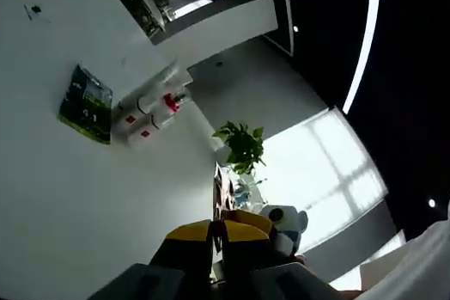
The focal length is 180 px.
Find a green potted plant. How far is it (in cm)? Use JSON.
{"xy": [244, 143], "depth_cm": 118.4}
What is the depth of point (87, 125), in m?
0.249
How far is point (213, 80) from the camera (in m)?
3.370
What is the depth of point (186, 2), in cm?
490.4
